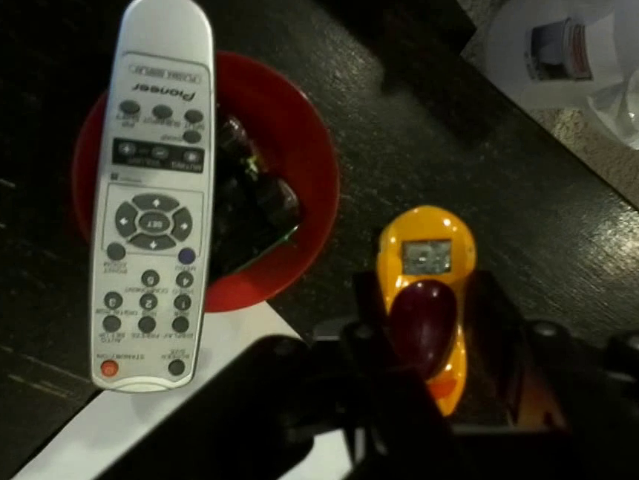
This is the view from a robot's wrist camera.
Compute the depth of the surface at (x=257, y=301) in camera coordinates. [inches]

About 10 in

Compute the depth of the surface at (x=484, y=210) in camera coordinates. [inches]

About 14 in

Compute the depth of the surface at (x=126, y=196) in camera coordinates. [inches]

About 9 in

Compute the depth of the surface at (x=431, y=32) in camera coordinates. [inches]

About 13 in

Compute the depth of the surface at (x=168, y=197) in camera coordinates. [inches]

About 9 in

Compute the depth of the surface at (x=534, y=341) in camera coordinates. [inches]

About 5 in

